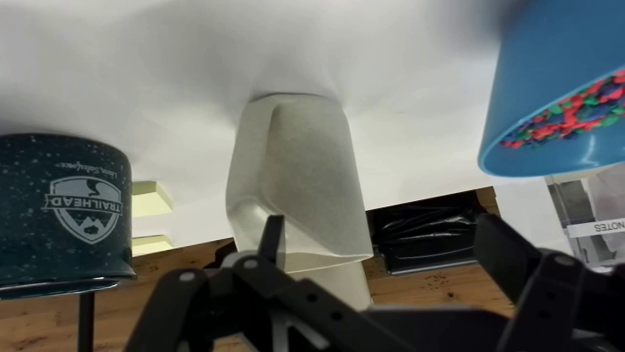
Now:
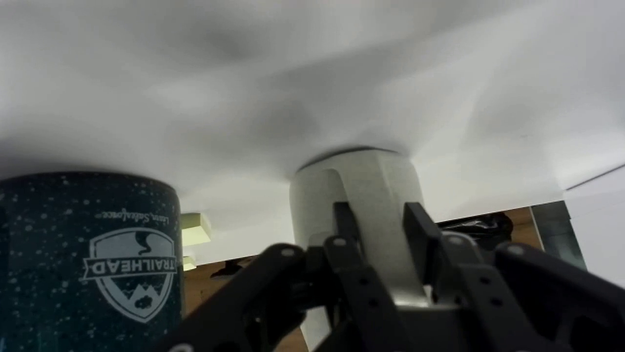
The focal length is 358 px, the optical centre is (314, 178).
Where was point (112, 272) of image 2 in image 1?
[67, 205]
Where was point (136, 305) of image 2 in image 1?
[85, 231]
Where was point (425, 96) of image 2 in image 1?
[288, 74]
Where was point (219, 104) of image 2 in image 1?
[134, 78]
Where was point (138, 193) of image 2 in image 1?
[91, 152]
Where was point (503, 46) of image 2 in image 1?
[321, 37]
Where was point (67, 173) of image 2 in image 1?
[35, 134]
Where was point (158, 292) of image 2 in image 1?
[104, 225]
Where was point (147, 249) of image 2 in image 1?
[96, 193]
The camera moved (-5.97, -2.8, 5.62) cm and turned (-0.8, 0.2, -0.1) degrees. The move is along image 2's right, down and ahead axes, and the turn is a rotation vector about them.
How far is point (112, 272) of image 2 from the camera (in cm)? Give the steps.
Same point in image 1: (67, 205)
Lens distortion: small
Without the rotation = (67, 205) rotated by (0.8, -0.2, 0.1) degrees = (65, 200)
Parallax in y = 200 − 272 = -72 px
Pixels from centre = 200 − 178 = 22 px
Depth = (focal length × move down − pixels from centre × move ahead) ÷ parallax = (358 × (-2.8) − 22 × 5.62) ÷ (-72) = (-1002.4 − 123.64) ÷ (-72) = -1126.04 ÷ (-72) = 15.6 cm
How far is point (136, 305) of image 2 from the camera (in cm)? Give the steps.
Same point in image 1: (85, 231)
Lens distortion: small
Without the rotation = (85, 231) rotated by (0.8, -0.2, 0.1) degrees = (84, 226)
Parallax in y = 226 − 305 = -79 px
Pixels from centre = 226 − 178 = 48 px
Depth = (focal length × move down − pixels from centre × move ahead) ÷ parallax = (358 × (-2.8) − 48 × 5.62) ÷ (-79) = (-1002.4 − 269.76) ÷ (-79) = -1272.16 ÷ (-79) = 16.1 cm
